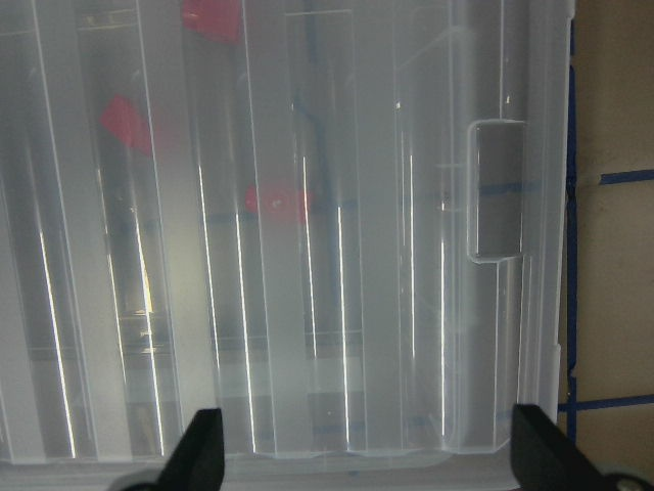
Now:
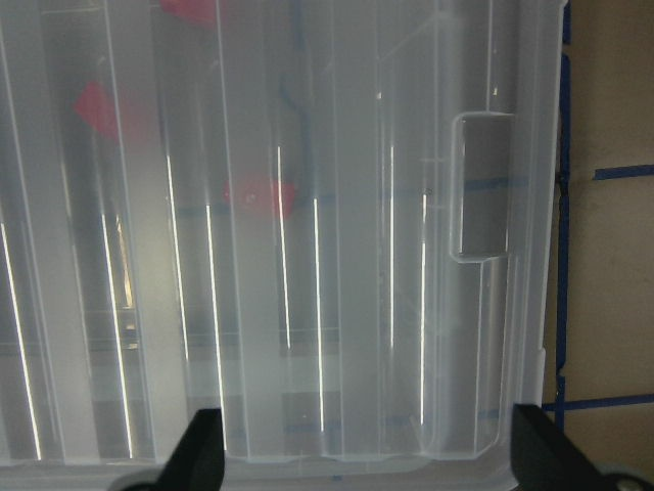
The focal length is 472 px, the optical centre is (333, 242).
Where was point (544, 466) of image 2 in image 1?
on the gripper
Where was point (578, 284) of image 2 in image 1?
[587, 286]
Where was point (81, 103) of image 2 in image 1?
[117, 117]
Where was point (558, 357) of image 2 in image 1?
[569, 358]
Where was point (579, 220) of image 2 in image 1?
[587, 223]
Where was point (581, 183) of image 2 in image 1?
[588, 188]
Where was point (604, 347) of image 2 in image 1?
[613, 347]
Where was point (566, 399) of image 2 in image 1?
[578, 399]
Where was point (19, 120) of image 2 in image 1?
[59, 133]
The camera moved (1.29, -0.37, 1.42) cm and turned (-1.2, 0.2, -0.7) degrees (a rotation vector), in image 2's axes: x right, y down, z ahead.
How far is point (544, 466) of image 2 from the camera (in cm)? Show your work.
Same point in image 1: it moves with the camera, so can't triangulate
Depth: about 12.3 cm
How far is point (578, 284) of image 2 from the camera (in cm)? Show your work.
Same point in image 1: (587, 286)
Lens distortion: small
Corrected for the turn = (587, 286) rotated by (1.2, -0.2, 0.7) degrees = (584, 279)
Disparity in x = 584 - 578 = 6 px, too small to triangulate
Depth: about 47.2 cm
